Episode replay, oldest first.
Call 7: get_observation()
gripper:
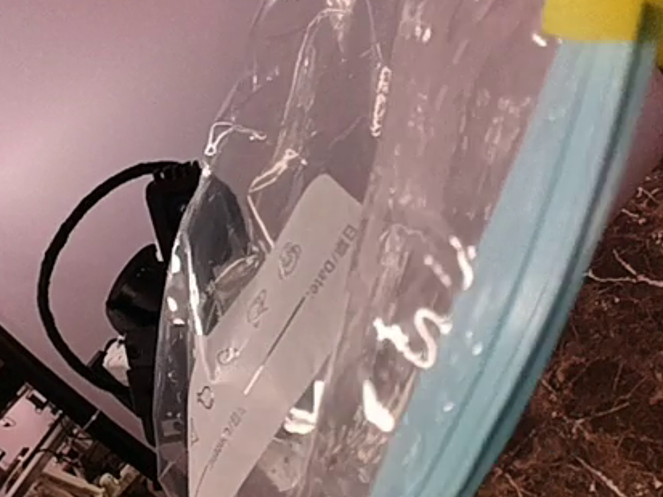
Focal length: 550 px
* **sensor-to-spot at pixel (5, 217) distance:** 68.7 centimetres
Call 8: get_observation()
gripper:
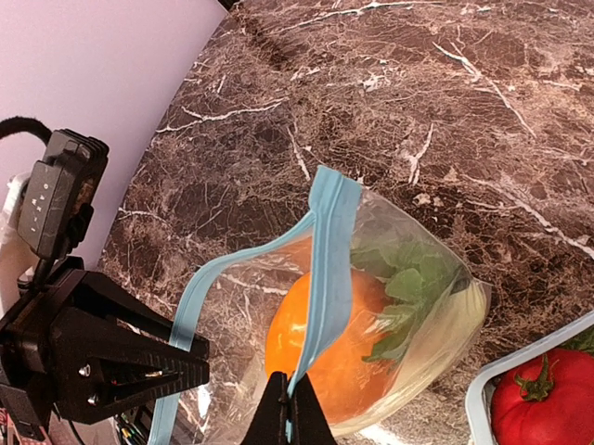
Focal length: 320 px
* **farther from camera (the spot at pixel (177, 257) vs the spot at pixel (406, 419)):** the spot at pixel (177, 257)
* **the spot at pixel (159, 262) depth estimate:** 42.5 centimetres
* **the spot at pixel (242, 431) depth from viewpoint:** 28.3 centimetres
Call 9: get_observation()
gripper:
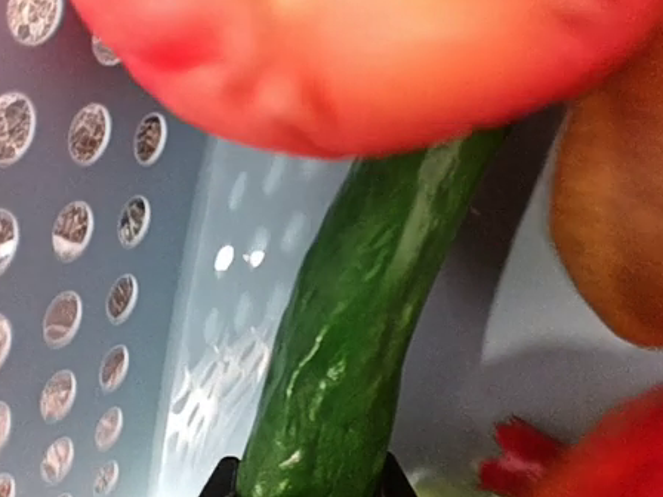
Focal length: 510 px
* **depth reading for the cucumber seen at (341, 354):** 6.6 centimetres
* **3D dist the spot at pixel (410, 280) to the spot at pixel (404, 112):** 2.6 centimetres
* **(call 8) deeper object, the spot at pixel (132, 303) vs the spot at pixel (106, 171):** the spot at pixel (106, 171)
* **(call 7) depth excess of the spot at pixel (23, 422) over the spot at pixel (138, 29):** 319.9 centimetres
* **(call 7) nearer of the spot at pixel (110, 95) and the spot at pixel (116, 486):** the spot at pixel (110, 95)
